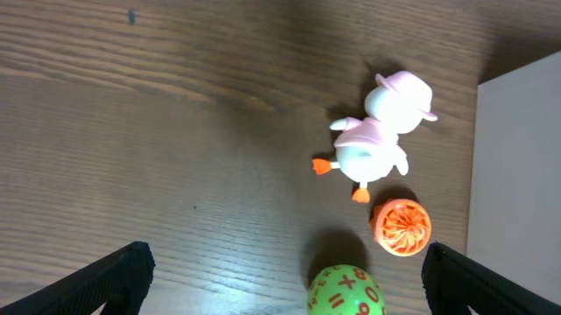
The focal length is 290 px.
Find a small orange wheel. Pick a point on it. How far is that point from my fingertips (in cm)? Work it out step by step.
Where the fingertips would meet: at (279, 258), depth ≈ 9.5 cm
Small orange wheel: at (400, 222), depth ≈ 25.7 cm
Ahead = object depth - fingertip depth = 25.7 - 9.5 = 16.2 cm
Right of the fingertips ≈ 10.8 cm
Down from the fingertips ≈ 2.5 cm
Total distance = sqrt(ahead^2 + right^2 + down^2) = sqrt(16.2^2 + 10.8^2 + 2.5^2) = 19.6 cm
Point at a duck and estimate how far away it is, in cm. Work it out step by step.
Pixel: (369, 151)
Edge pixels: (348, 176), (419, 78)
Size in the image = sqrt((419 - 348)^2 + (176 - 78)^2) = 121 px
Real size ≈ 10.3 cm
Distance from the camera = focal length * real size / size in the image = 290 * 10.3 / 121 = 24.7 cm
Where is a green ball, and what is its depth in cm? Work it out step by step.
Pixel: (345, 293)
Edge pixels: (309, 290), (379, 290)
Size in the image = 379 - 309 = 70 px
Real size ≈ 5.7 cm
Distance from the camera = focal length * real size / size in the image = 290 * 5.7 / 70 = 23.6 cm
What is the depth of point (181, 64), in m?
0.278
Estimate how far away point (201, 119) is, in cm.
27.7
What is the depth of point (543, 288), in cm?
20.1
